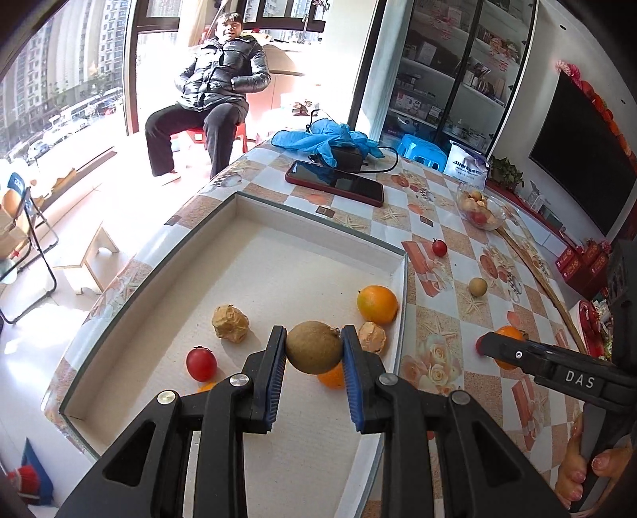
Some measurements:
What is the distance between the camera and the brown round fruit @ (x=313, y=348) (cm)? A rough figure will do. Close to 10 cm.
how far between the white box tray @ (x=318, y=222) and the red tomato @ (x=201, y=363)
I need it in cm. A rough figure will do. It's about 18 cm.
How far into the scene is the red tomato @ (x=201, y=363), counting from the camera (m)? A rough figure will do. 0.15 m or so.
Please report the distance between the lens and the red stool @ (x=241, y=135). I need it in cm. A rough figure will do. Estimated at 146 cm.
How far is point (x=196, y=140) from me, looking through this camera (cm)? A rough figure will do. Somewhere near 122 cm.
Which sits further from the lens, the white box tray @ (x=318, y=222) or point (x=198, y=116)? It's point (x=198, y=116).
